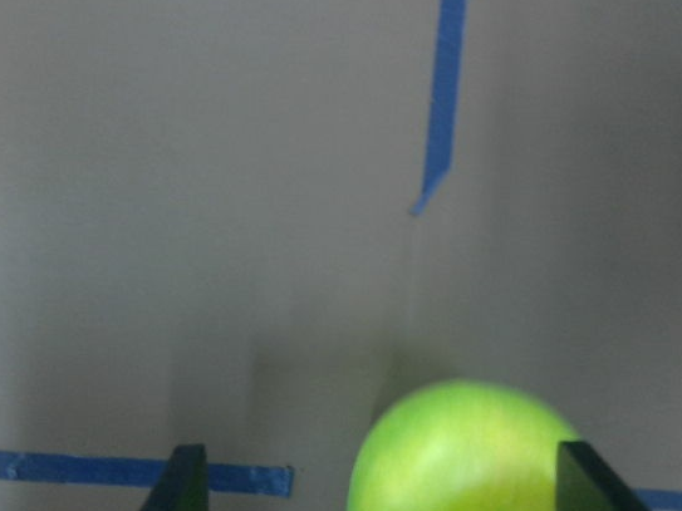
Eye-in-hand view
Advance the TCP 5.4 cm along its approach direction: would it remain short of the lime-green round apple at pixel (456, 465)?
no
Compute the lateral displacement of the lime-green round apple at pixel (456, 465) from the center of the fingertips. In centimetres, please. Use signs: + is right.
+3.0
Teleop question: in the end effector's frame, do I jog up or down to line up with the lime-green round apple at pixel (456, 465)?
down
